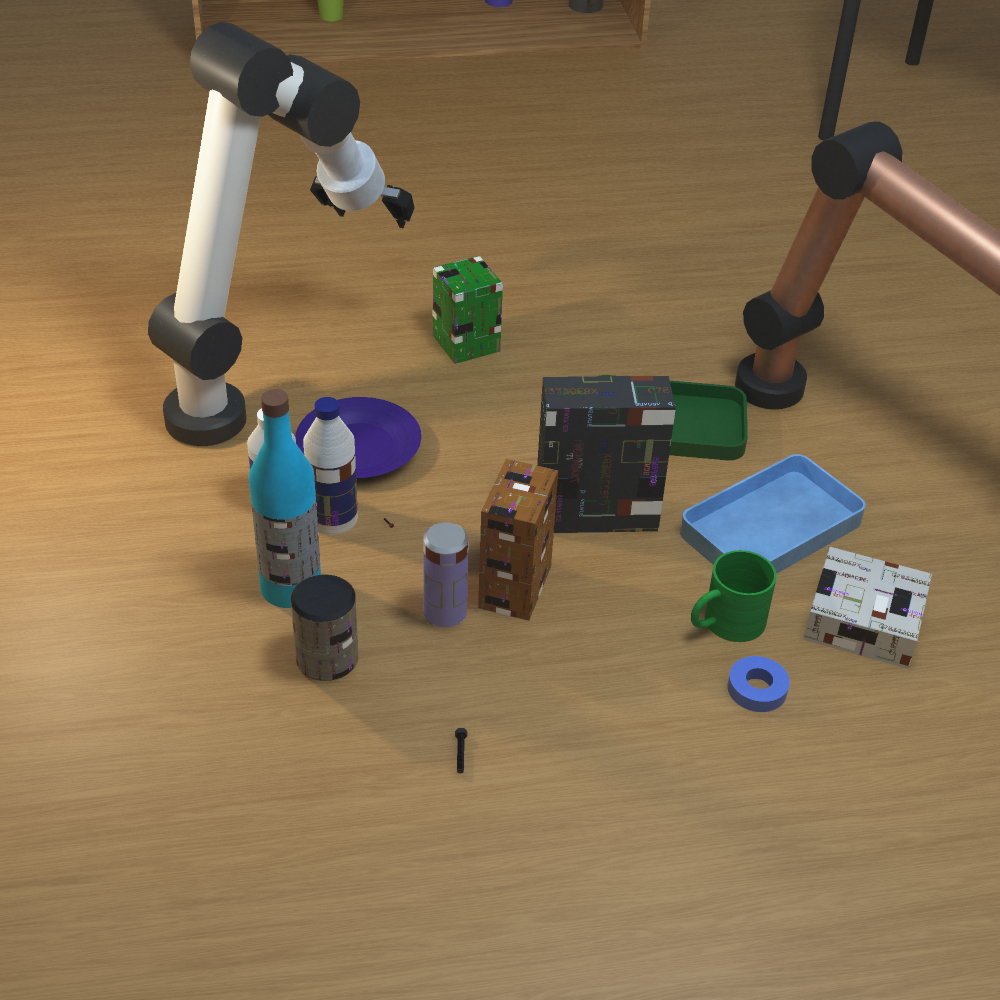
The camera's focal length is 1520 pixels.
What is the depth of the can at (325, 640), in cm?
181.0
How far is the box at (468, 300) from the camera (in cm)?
221.2
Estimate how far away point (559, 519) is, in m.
1.970
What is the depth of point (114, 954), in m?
1.518
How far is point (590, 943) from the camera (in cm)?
154.4
